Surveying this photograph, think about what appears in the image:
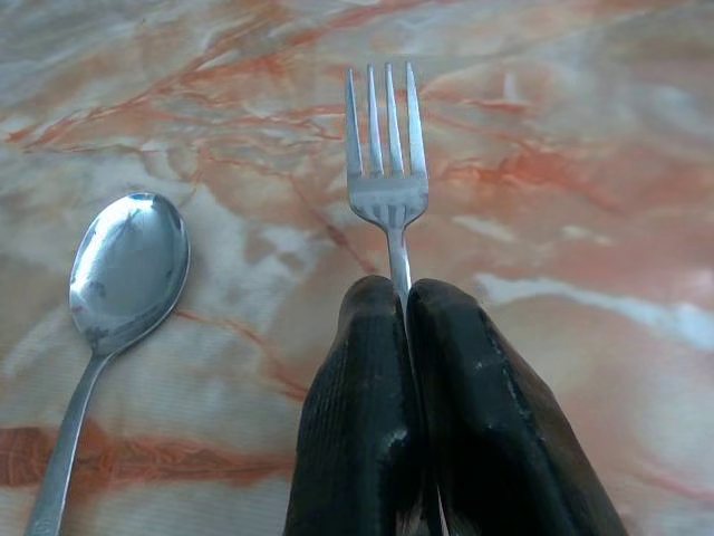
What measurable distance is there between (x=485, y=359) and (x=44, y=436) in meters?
0.122

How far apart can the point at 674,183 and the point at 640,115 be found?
42 millimetres

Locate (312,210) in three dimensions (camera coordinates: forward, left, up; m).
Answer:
(0.168, 0.017, 0.019)

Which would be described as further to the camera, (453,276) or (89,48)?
(89,48)

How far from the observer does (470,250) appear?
14.9 cm

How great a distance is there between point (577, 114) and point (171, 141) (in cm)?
18.2

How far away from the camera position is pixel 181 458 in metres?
0.115

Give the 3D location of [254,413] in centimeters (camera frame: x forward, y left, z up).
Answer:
(12.1, 2.8, -4.0)

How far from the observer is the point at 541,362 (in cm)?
12.2

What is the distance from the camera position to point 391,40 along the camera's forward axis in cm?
24.9

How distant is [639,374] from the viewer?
4.63 inches

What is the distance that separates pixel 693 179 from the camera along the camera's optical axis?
0.521ft

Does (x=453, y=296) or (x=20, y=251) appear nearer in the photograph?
(x=453, y=296)

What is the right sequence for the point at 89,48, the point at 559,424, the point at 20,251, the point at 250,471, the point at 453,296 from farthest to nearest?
1. the point at 89,48
2. the point at 20,251
3. the point at 250,471
4. the point at 453,296
5. the point at 559,424

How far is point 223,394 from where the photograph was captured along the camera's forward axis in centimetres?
12.5

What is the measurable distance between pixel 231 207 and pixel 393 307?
0.112 meters

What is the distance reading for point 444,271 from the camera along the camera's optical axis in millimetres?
144

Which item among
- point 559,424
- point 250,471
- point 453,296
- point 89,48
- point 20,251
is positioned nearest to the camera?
point 559,424

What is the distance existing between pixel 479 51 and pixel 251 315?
0.587 feet

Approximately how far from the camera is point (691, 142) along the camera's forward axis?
0.561 ft

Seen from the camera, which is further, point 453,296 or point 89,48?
point 89,48

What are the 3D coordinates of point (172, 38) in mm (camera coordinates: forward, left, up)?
(288, 120, 144)
